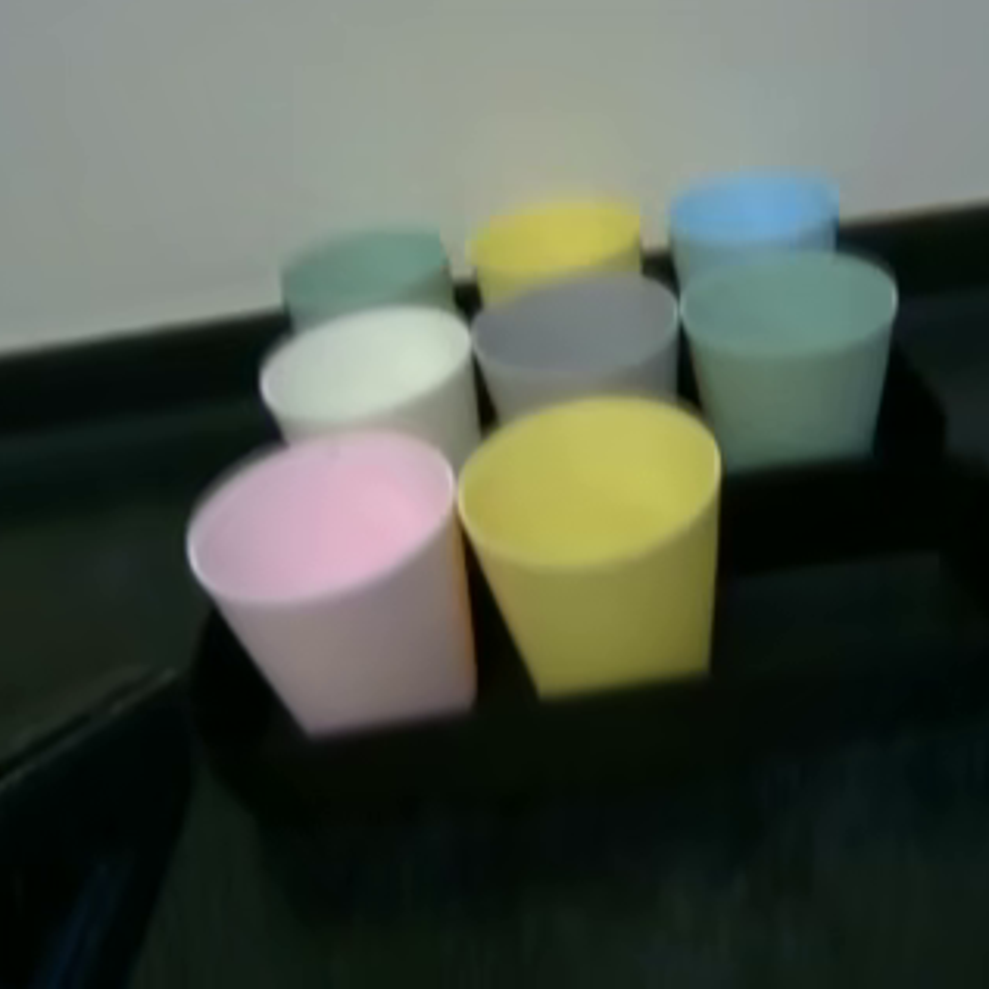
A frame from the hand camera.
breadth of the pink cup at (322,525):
65 mm
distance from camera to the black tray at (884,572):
358 mm
